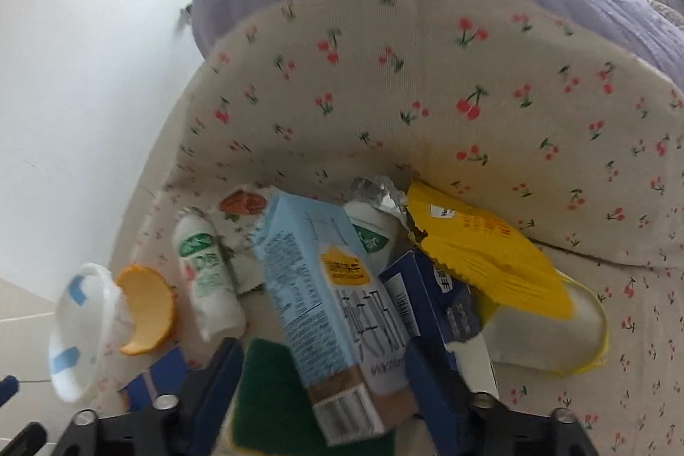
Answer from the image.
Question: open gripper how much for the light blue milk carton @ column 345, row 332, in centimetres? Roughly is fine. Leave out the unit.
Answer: 5

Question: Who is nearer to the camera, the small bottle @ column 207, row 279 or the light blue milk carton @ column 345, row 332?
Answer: light blue milk carton

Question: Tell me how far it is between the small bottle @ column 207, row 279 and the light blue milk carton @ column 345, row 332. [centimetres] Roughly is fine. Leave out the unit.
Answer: 12

